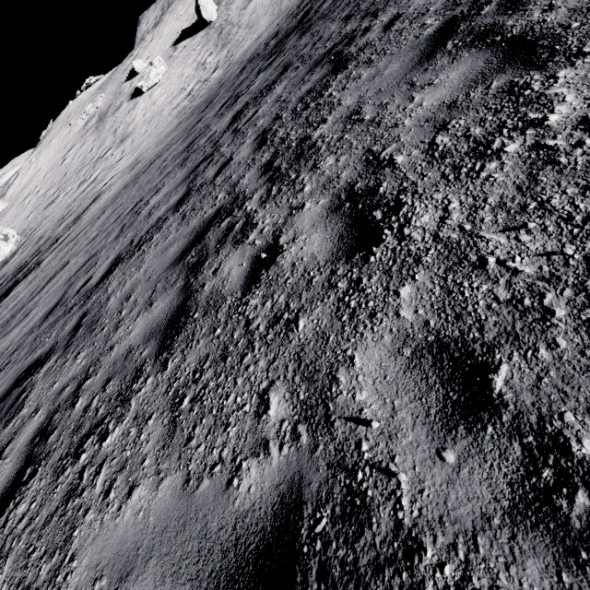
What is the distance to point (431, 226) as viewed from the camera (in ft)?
6.43

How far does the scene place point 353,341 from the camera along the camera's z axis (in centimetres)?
176

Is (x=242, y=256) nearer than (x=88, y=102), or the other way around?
(x=242, y=256)

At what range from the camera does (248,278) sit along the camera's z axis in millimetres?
2863

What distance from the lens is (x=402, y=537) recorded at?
1.11 m

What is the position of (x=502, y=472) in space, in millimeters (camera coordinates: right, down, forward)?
(753, 643, 1068)

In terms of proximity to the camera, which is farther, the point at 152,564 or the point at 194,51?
the point at 194,51

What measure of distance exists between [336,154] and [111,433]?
3.62 metres

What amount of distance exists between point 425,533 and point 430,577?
119mm

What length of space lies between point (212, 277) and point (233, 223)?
98 centimetres

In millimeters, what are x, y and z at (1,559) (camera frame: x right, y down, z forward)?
(-2319, 2086, 2330)

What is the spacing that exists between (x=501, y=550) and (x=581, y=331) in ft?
2.85

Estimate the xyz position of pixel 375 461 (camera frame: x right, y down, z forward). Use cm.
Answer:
(36, 74, 131)

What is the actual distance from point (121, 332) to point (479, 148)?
4215 millimetres

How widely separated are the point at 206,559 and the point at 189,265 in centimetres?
310

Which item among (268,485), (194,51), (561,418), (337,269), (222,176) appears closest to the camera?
(561,418)

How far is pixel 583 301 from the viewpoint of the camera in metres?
1.25

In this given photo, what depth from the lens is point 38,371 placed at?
4.71 m

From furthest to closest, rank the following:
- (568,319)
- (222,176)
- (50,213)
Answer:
(50,213) → (222,176) → (568,319)

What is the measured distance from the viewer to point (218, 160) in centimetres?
664

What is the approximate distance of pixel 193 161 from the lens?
8.35m

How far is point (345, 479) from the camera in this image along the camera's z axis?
1.34 metres

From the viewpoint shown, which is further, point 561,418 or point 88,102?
point 88,102
